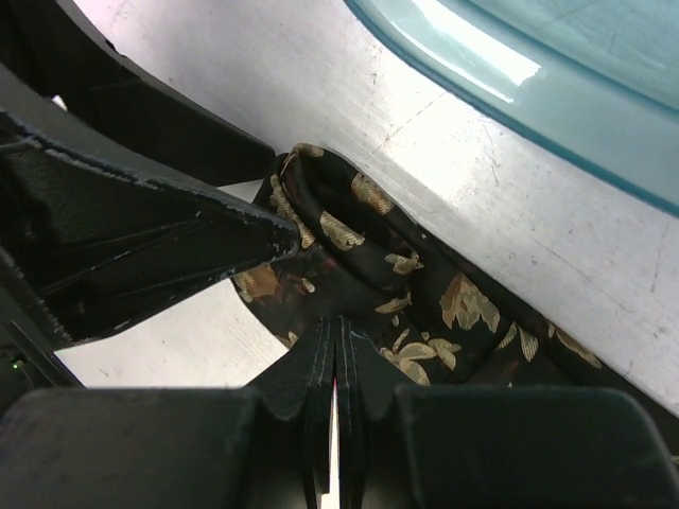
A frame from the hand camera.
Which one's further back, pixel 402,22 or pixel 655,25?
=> pixel 402,22
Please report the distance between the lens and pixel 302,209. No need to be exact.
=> approximately 15 cm
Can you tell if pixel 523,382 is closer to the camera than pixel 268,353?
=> yes
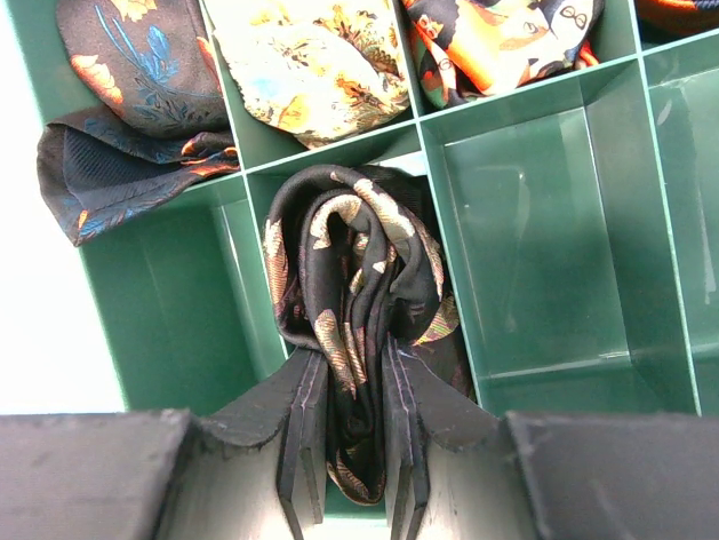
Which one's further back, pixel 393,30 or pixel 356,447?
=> pixel 393,30
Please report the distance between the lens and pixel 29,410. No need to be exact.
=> approximately 29 cm
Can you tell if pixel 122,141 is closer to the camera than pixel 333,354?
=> no
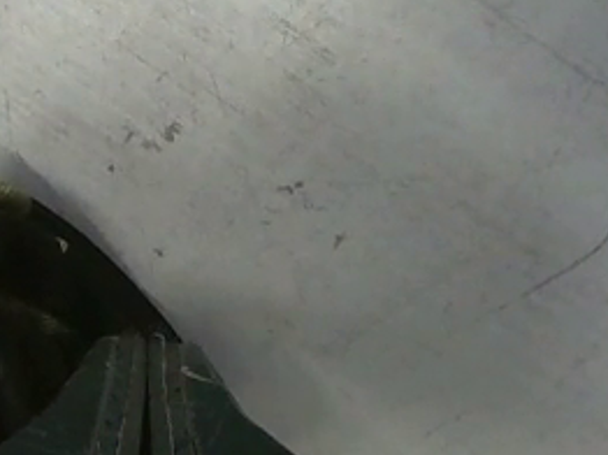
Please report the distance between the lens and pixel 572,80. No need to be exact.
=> approximately 14 cm
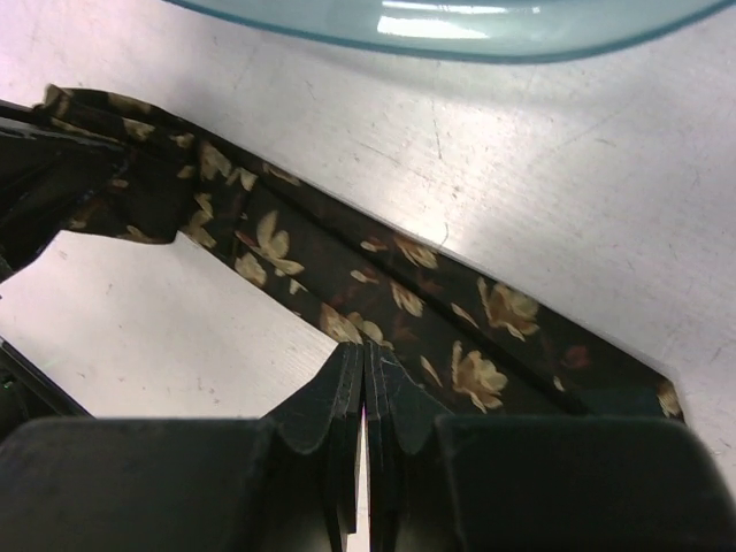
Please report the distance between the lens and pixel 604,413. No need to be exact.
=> approximately 19 cm
